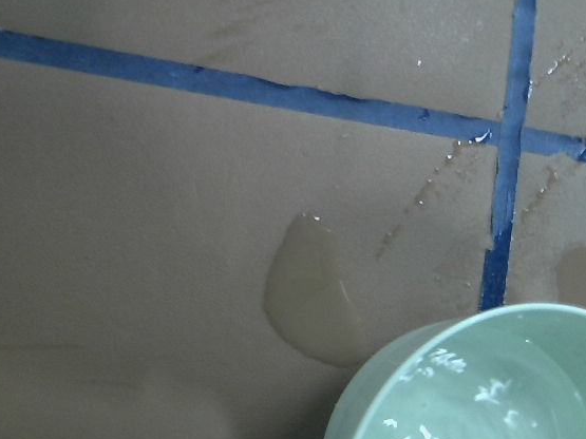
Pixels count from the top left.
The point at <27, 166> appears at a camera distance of 17 cm.
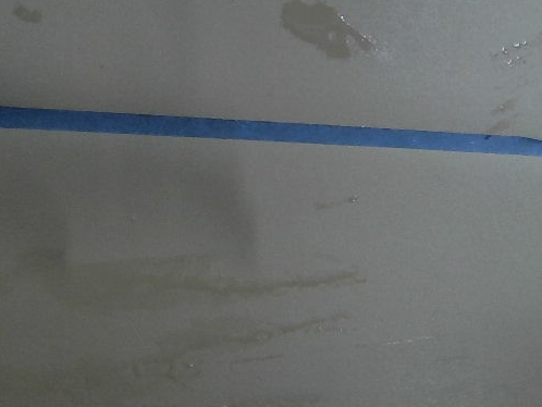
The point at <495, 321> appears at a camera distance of 26 cm.
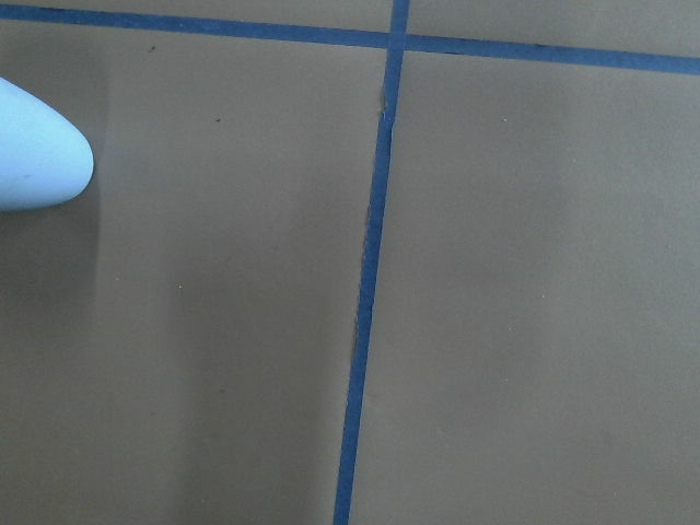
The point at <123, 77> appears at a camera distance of 34 cm.
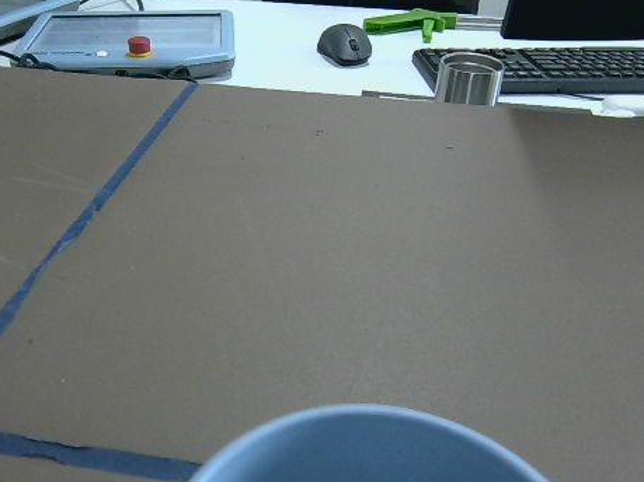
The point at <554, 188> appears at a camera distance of 46 cm.
